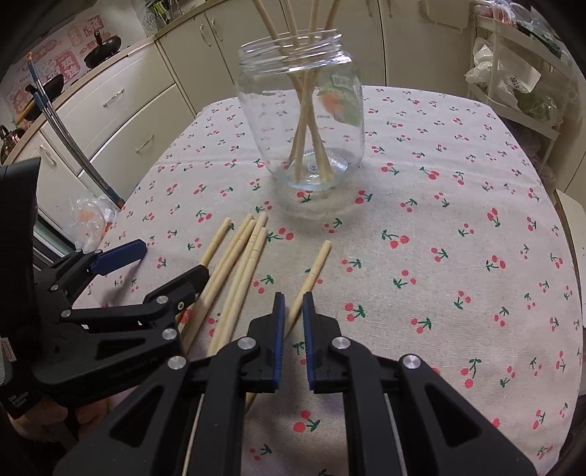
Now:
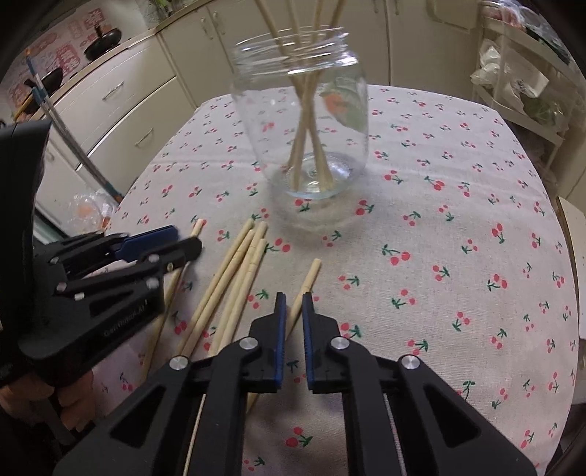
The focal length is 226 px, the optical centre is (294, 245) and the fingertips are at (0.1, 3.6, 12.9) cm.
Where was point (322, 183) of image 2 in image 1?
[323, 174]
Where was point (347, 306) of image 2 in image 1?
[350, 287]
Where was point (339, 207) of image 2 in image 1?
[339, 197]
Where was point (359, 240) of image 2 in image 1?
[359, 226]
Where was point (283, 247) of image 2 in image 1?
[286, 235]
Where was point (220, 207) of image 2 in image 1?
[225, 201]
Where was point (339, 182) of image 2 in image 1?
[338, 175]
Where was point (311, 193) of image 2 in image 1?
[312, 184]
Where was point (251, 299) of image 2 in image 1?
[256, 285]
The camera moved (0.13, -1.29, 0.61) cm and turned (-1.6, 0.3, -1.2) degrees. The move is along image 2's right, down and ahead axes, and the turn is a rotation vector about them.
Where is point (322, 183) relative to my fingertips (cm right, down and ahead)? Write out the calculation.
In image 1: (323, 174)
Lens distortion: small
Without the rotation = (323, 174) rotated by (1.6, -0.3, 1.2) degrees = (324, 168)
Shift in y = 168 - 183 = -15 px
Pixels from centre = 168 - 245 = -77 px
Depth = (focal length * move down - pixels from centre * move ahead) / shift = (226 * (-1.29) - (-77) * 0.61) / (-15) = (-291.54 - (-46.97)) / (-15) = -244.57 / (-15) = 16.3 cm
Right of the camera ≈ 2.1 cm
Down from the camera ≈ -4.6 cm
From the fingertips = (right, down, depth) - fingertips = (2.1, -4.6, 16.3) - (0.1, 3.6, 12.9) = (2.0, -8.2, 3.4) cm
Is that point where the fingertips would close? no
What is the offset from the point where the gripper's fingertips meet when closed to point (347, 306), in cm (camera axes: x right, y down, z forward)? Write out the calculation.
In image 1: (350, 287)
Lens distortion: small
Without the rotation = (350, 287) rotated by (1.6, -0.3, 1.2) degrees = (348, 282)
Shift in y = 282 - 306 = -24 px
Pixels from centre = 282 - 245 = 37 px
Depth = (focal length * move down - pixels from centre * move ahead) / shift = (226 * (-1.29) - 37 * 0.61) / (-24) = (-291.54 - 22.57) / (-24) = -314.11 / (-24) = 13.1 cm
Right of the camera ≈ 3.2 cm
Down from the camera ≈ 3.7 cm
From the fingertips = (right, down, depth) - fingertips = (3.2, 3.7, 13.1) - (0.1, 3.6, 12.9) = (3.1, 0.1, 0.2) cm
Is that point where the fingertips would close? maybe
